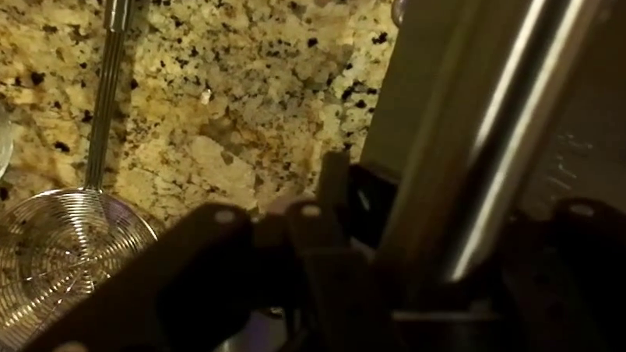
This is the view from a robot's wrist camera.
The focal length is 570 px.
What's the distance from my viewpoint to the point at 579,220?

About 129mm.

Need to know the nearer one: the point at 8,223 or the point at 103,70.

The closer one is the point at 103,70.

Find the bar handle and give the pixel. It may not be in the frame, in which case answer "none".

525,71

